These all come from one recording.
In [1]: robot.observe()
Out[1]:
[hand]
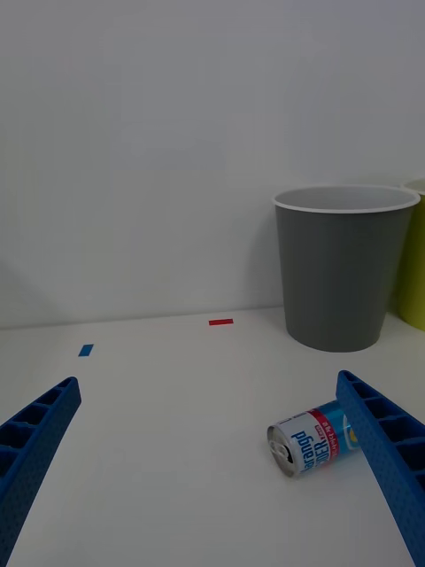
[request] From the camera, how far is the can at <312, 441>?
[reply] Roughly 0.339 m
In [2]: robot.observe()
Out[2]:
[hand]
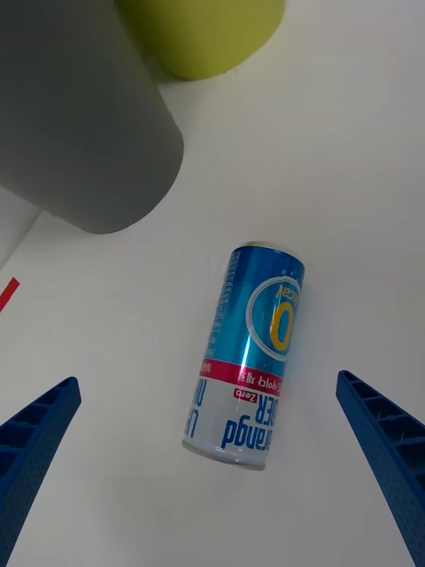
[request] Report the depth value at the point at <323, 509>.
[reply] Roughly 0.197 m
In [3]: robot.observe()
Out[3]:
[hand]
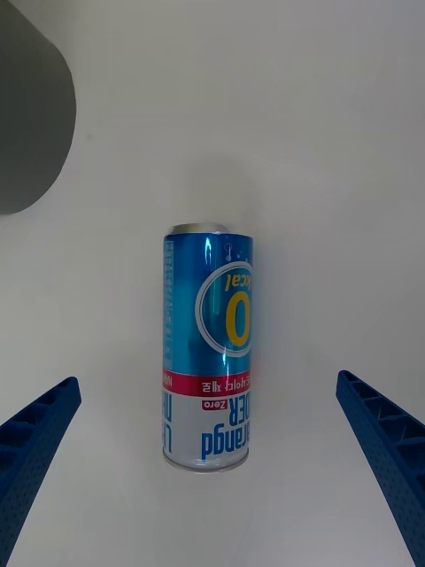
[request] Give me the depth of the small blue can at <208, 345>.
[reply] Roughly 0.183 m
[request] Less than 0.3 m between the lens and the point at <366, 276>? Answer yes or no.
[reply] Yes
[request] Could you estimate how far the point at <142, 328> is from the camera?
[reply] Roughly 0.255 m
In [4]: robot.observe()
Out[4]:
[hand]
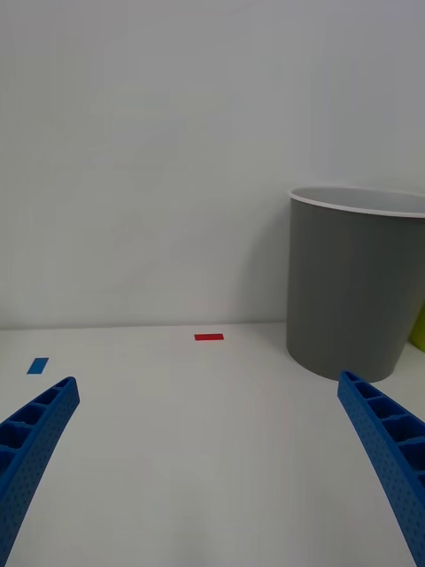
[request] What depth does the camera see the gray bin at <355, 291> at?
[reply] Roughly 0.401 m
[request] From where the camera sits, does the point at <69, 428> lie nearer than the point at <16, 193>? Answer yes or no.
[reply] Yes
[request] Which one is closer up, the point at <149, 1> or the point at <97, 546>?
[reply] The point at <97, 546>
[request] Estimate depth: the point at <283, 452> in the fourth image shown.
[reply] Roughly 0.351 m
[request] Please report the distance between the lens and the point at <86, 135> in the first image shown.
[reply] Roughly 0.565 m
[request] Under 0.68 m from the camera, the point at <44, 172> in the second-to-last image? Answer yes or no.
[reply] Yes
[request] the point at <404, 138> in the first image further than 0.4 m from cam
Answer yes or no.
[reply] Yes
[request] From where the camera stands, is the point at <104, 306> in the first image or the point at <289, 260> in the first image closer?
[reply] The point at <289, 260> in the first image
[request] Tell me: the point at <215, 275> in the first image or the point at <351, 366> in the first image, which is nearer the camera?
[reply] The point at <351, 366> in the first image
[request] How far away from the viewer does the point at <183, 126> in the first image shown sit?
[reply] Roughly 0.566 m
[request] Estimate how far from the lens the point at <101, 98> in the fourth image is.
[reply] Roughly 0.447 m
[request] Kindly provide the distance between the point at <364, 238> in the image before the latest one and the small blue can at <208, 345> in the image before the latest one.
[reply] Roughly 0.107 m
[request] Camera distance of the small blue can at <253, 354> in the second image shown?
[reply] Roughly 0.203 m
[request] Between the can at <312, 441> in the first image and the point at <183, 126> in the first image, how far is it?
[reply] Roughly 0.493 m
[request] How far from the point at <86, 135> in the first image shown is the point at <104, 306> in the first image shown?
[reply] Roughly 0.314 m
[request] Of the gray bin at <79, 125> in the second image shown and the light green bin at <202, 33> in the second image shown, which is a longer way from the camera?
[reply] The light green bin
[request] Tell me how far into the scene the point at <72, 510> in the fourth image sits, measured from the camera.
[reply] Roughly 0.286 m
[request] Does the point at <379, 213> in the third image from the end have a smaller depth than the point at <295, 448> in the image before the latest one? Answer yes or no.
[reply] No
